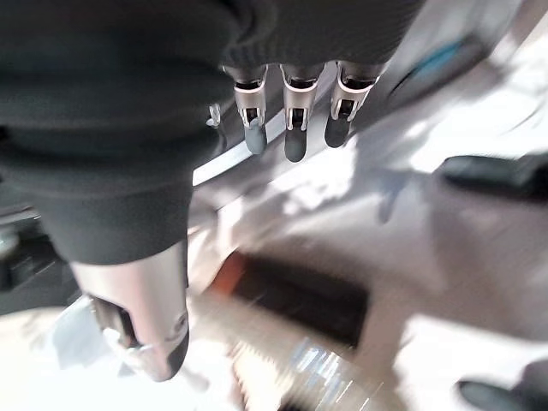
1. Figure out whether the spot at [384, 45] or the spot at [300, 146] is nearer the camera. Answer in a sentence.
Comparing the spot at [300, 146] and the spot at [384, 45], the smaller distance from the camera belongs to the spot at [384, 45].
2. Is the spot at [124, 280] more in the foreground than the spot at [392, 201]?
Yes.
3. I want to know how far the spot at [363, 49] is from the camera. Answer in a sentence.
The estimated depth of the spot at [363, 49] from the camera is 3.0 in.
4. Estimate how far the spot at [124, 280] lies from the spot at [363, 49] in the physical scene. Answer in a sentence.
A string stretched from the spot at [363, 49] to the spot at [124, 280] would measure 3.6 in.
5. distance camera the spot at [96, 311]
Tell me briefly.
The spot at [96, 311] is at a depth of 3.1 in.
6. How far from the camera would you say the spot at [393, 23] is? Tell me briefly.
The camera depth at the spot at [393, 23] is 2.6 in.
